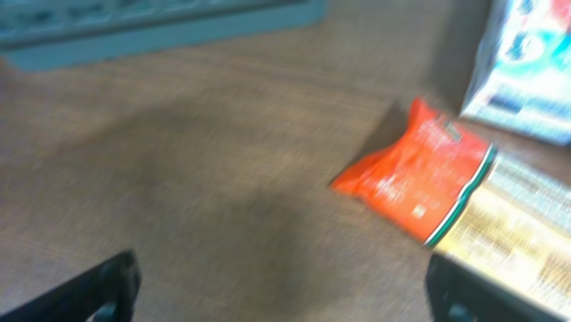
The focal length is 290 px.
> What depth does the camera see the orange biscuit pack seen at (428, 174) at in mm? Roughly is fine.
Looking through the camera, the orange biscuit pack seen at (428, 174) is about 175 millimeters away.
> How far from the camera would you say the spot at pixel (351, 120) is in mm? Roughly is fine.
In camera coordinates, the spot at pixel (351, 120) has a depth of 236 millimeters.
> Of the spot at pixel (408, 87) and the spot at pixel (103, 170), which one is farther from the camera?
Of the pair the spot at pixel (103, 170) and the spot at pixel (408, 87), the one farther out is the spot at pixel (408, 87).
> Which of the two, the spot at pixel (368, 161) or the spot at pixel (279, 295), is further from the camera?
Given the spot at pixel (368, 161) and the spot at pixel (279, 295), the farther one from the lens is the spot at pixel (368, 161).
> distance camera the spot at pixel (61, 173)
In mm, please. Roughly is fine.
Measured from the camera, the spot at pixel (61, 173) is 216 millimeters away.
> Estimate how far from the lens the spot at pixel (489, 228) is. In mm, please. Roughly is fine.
In camera coordinates, the spot at pixel (489, 228) has a depth of 159 millimeters.
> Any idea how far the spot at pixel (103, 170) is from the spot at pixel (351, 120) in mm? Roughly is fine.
The segment joining the spot at pixel (103, 170) and the spot at pixel (351, 120) has a length of 196 millimeters.
